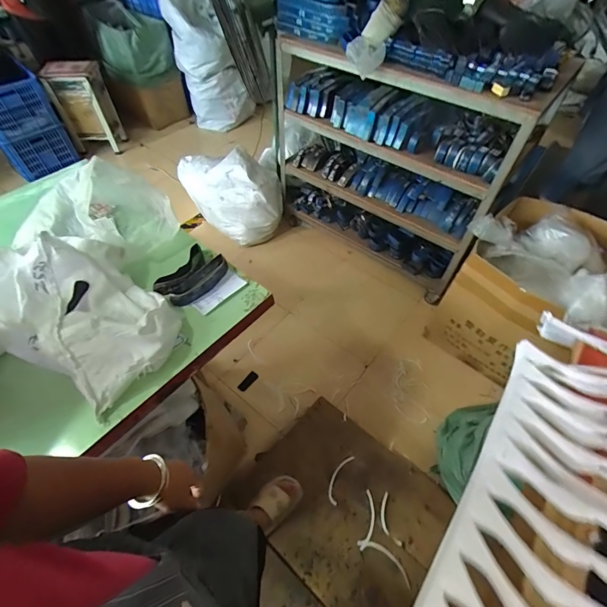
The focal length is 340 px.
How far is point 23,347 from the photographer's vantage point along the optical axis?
0.790 metres

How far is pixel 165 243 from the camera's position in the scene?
3.407ft

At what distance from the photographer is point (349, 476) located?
1.263m

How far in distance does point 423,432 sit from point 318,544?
61.8 cm

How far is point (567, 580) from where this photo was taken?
34.5cm

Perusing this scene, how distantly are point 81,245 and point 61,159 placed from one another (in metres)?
1.650

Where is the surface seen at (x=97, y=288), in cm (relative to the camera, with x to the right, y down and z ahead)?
(-51.9, -3.7, 86.6)

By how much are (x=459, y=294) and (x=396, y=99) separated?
2.935ft

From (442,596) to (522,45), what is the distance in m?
1.590

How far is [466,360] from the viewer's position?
5.127 ft

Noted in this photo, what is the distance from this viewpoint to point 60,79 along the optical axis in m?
1.778

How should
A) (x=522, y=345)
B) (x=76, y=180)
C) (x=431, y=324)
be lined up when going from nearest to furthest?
(x=522, y=345) < (x=76, y=180) < (x=431, y=324)

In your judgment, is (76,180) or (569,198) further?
(569,198)

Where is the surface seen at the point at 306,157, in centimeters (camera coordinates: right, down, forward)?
(1.9, -79.5, 186.6)

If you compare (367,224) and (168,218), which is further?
(367,224)

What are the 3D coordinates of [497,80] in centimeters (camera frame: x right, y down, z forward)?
(63.1, -72.6, 111.8)

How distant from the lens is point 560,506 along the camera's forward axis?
384mm

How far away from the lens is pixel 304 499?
119.2cm

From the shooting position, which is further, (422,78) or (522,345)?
(422,78)

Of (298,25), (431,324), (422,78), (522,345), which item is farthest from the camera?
(431,324)

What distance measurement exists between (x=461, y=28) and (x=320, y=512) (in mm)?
1788

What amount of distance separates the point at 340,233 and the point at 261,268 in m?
0.509

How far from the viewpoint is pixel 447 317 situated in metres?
1.561
